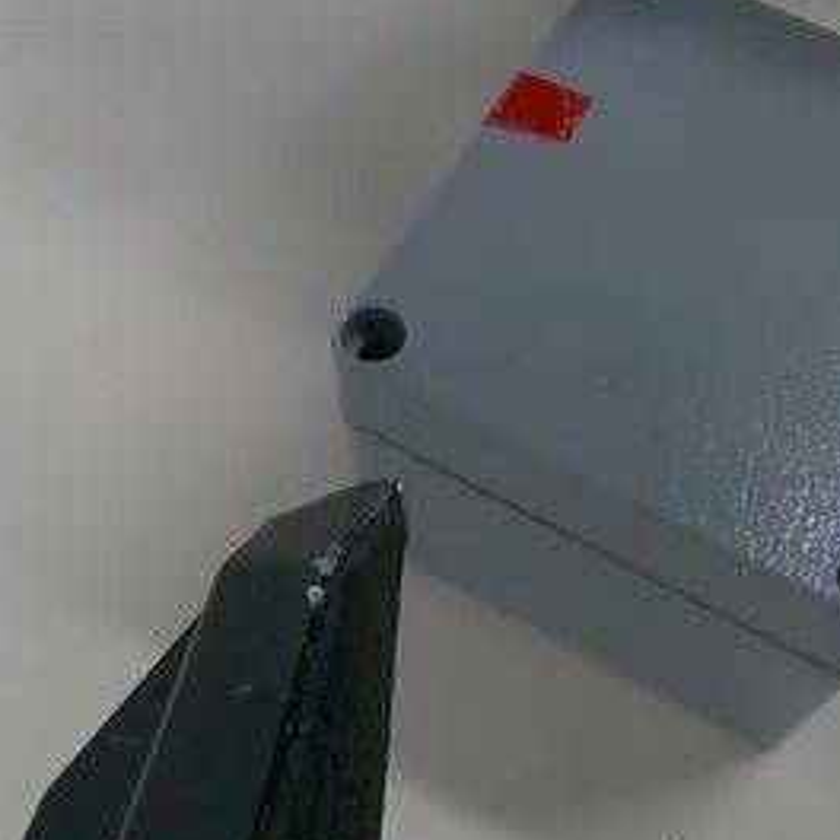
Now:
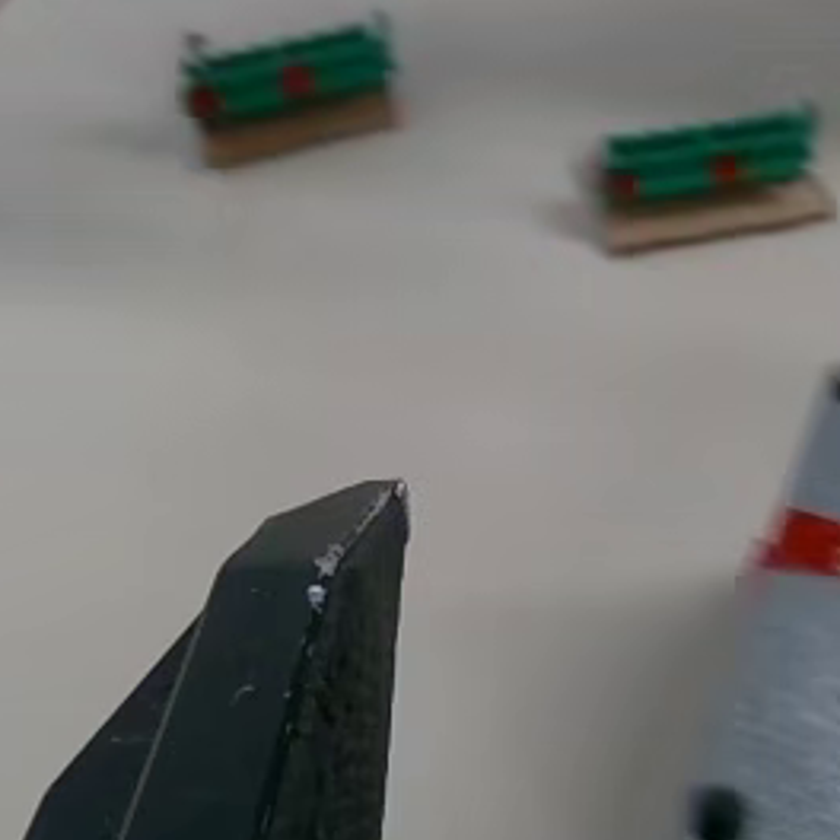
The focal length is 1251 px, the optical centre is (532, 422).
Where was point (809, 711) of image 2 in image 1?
[498, 256]
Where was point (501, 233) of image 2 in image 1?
out of view
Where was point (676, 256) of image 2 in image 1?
out of view
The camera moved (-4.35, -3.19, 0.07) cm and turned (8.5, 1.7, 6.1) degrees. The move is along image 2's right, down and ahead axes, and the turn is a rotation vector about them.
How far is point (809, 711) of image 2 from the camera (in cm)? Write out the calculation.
In image 1: (498, 256)
Lens distortion: small
Corrected for the turn = (498, 256) rotated by (-8.5, -1.7, -6.1) degrees = (454, 449)
Parallax in x = 454 − 809 = -355 px
Pixels from centre = 454 − 532 = -78 px
Depth = (focal length × move right − pixels from centre × move ahead) / parallax = (1251 × (-4.35) − (-78) × 0.07) / (-355) = (-5441.85 − (-5.46)) / (-355) = -5436.39 / (-355) = 15.3 cm
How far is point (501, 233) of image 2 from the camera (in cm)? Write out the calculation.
In image 1: out of view, so can't triangulate
Depth ≈ 27.3 cm
